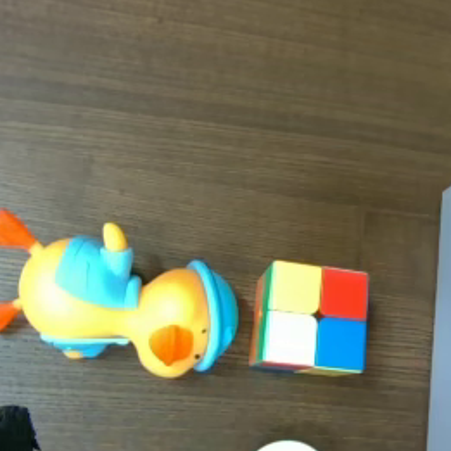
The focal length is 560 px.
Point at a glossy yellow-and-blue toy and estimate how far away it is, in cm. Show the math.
Location: (90, 306)
Edge pixels: (22, 276), (235, 320)
Size in the image = √((235 - 22)² + (320 - 276)²) = 217 px
Real size ≈ 9.9 cm
Distance from the camera = focal length × real size / size in the image = 560 × 9.9 / 217 = 25.5 cm
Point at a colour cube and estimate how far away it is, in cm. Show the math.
Location: (310, 301)
Edge pixels: (306, 371), (314, 266)
Size in the image = √((314 - 306)² + (371 - 266)²) = 105 px
Real size ≈ 5.1 cm
Distance from the camera = focal length × real size / size in the image = 560 × 5.1 / 105 = 27.2 cm
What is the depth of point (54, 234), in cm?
30.4
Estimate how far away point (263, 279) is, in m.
0.296
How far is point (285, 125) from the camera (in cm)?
35.4
